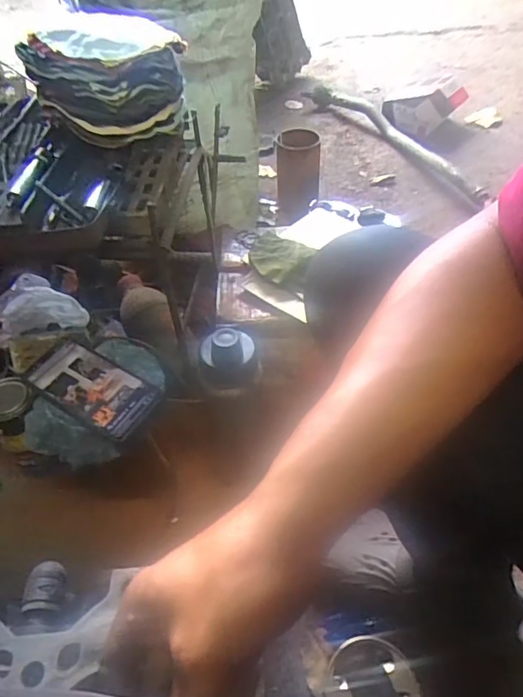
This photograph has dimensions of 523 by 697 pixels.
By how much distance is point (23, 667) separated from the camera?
0.304 meters

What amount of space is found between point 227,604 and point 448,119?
4.952ft

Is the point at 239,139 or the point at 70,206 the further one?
the point at 239,139

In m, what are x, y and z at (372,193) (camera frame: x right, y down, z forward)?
(0.272, -0.379, 1.251)

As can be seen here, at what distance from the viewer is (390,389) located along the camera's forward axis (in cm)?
29.1

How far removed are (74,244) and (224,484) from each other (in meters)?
0.403

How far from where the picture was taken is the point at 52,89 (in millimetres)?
610

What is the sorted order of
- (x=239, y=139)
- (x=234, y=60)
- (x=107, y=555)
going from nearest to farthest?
(x=107, y=555), (x=234, y=60), (x=239, y=139)

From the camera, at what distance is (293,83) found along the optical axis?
1672 mm

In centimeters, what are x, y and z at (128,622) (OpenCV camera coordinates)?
(-6.9, 14.2, 26.7)

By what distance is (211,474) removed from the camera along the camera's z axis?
0.753 m

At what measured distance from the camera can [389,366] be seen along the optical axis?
29.6 centimetres

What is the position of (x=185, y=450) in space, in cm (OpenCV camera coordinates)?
(-11.1, 14.9, 75.4)

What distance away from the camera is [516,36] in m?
1.938

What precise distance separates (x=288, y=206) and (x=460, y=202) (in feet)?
1.278

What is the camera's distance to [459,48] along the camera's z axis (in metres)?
1.840

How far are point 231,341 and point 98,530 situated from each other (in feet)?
1.143

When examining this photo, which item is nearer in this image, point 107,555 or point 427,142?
point 107,555

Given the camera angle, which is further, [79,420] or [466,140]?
[466,140]

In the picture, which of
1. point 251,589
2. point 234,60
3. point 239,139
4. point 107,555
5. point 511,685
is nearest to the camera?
point 251,589

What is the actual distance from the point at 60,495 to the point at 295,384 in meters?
0.376

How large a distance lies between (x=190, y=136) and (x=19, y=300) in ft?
1.231

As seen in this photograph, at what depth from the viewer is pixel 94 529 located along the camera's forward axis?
70.1 centimetres
